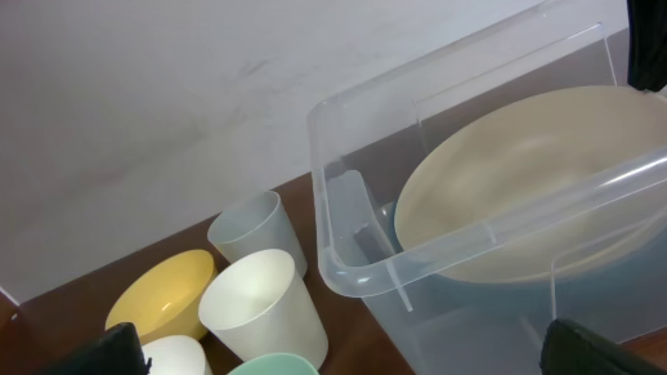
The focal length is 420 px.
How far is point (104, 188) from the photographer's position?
617 mm

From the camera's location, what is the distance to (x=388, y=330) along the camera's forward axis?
0.629ft

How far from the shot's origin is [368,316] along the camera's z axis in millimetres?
332

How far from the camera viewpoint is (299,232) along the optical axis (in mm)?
496

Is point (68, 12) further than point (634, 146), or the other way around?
point (68, 12)

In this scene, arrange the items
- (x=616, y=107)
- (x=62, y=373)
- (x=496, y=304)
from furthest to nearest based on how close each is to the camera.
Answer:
(x=616, y=107) > (x=496, y=304) > (x=62, y=373)

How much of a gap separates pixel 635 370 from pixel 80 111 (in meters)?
0.65

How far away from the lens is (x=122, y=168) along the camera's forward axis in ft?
1.99

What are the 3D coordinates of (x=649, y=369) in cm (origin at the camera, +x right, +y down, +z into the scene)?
(5.3, 3.0, 6.6)

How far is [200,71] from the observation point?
1.845ft

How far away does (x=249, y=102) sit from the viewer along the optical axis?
1.918ft

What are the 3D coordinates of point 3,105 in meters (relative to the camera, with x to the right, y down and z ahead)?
(-0.432, -0.108, 0.559)

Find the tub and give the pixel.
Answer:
(359, 241)

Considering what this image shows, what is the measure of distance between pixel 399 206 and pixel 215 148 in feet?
1.18

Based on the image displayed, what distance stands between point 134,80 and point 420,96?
38.6cm

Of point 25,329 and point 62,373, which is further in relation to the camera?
point 25,329

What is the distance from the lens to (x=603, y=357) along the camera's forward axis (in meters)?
0.07

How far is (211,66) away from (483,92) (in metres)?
0.35
